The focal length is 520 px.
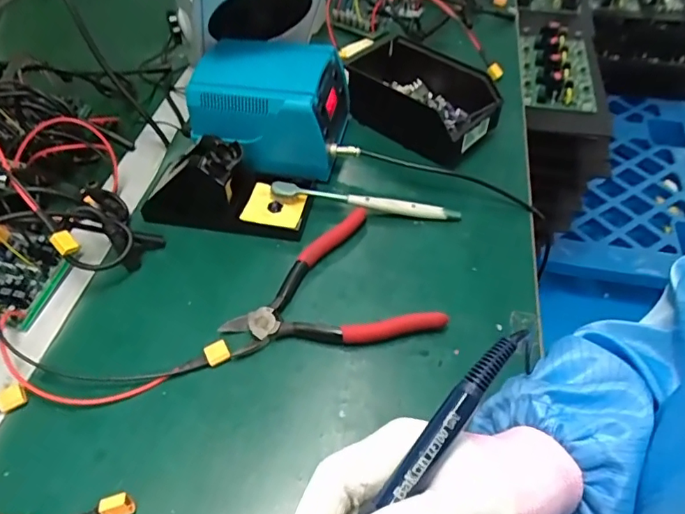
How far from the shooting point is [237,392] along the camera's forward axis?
39.5cm

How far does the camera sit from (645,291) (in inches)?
54.44

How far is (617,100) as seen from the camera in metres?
1.842

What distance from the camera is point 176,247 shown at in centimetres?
49.8

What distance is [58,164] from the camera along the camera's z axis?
0.589m

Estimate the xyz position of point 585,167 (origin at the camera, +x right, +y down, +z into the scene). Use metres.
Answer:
(0.505, -0.186, 1.077)

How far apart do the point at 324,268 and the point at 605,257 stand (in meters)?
1.113

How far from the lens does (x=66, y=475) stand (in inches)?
14.11

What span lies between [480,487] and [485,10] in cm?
79.8

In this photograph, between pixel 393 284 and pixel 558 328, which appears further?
pixel 558 328

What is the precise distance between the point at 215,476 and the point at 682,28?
2240 mm

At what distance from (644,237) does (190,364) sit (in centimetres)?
142.3

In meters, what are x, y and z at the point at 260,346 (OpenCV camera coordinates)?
(-0.066, 0.072, 0.420)

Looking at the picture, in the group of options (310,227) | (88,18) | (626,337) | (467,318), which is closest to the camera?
(626,337)

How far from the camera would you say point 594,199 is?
1.537 meters

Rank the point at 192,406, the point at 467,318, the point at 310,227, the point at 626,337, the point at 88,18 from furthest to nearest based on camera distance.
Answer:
the point at 88,18 → the point at 310,227 → the point at 467,318 → the point at 192,406 → the point at 626,337

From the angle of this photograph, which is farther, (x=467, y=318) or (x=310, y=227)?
(x=310, y=227)

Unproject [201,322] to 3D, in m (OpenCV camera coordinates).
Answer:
(-0.121, 0.056, 0.444)

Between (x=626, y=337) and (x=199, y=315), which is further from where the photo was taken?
(x=199, y=315)

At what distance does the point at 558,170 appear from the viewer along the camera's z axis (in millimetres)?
1064

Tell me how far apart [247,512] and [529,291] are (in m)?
0.295

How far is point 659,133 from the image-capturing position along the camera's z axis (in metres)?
1.806

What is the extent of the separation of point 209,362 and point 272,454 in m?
0.090
